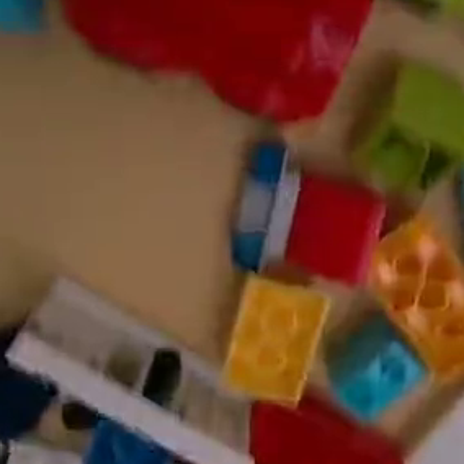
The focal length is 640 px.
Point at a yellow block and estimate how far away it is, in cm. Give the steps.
Position in the image: (275, 335)
Edges: (233, 330), (316, 352)
Span in the image = √((316 − 233)² + (352 − 330)²) = 86 px
Actual span ≈ 3.3 cm
Depth = focal length × actual span / span in the image = 640 × 3.3 / 86 = 24.6 cm
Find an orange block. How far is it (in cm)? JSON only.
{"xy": [435, 294], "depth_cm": 24.3}
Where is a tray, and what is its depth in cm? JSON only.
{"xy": [110, 160], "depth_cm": 24.7}
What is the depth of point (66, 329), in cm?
24.6
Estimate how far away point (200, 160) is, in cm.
24.7
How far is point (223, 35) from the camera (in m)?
0.212
